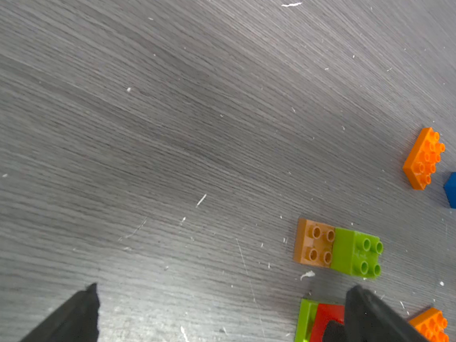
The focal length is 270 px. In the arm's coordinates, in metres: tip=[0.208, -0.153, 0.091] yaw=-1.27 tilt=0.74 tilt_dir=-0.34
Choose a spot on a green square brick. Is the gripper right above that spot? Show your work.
Green square brick: pixel (358, 248)
Spot straight below the gripper: (154, 256)
Error right in the picture ≈ 0.151 m
Error up in the picture ≈ -0.005 m (measured in the arm's xy plane; from this camera angle, the point appears above the landing spot)
Picture right, in the arm's axes = (cos(yaw), sin(yaw)) = (cos(-1.27), sin(-1.27)) = (0.296, -0.955)
Picture up, in the arm's axes = (-sin(yaw), cos(yaw)) = (0.955, 0.296)
Move = error right * picture right + error up * picture up = 0.151 * (0.296, -0.955) + (-0.005) * (0.955, 0.296) = (0.040, -0.146) m
Goal = tip + move = (0.208, -0.153) + (0.040, -0.146) = (0.248, -0.299) m
Length of the move = sqrt(0.040^2 + (-0.146)^2) = 0.151 m
Lined up (within 0.02 m)? 0.151 >= 0.02, so no
